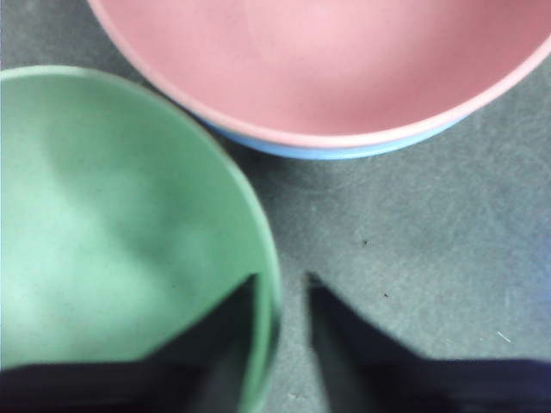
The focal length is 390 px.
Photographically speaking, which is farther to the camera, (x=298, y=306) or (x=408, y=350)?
(x=298, y=306)

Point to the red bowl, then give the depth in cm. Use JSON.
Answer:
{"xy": [327, 61], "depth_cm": 18.6}

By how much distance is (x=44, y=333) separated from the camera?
0.182m

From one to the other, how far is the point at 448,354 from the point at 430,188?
8.2cm

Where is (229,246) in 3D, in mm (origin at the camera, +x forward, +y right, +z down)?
(169, -23, 17)

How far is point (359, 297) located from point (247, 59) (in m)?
0.125

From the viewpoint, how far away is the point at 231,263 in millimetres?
171

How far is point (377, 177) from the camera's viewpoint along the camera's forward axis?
20.0 centimetres

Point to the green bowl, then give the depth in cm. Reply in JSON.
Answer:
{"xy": [113, 232], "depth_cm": 19.7}

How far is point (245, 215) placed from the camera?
132 millimetres

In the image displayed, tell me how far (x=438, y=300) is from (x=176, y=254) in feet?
0.433

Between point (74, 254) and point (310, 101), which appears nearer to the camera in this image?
point (310, 101)

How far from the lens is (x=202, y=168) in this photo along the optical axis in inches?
5.82

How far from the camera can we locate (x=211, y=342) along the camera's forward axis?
9.3 cm

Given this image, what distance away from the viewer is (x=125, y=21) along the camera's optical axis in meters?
0.117

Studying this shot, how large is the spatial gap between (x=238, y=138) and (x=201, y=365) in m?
0.064

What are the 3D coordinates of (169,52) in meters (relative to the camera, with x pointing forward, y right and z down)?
(0.137, -0.039, -0.054)

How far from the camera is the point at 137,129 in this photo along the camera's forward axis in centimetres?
15.4
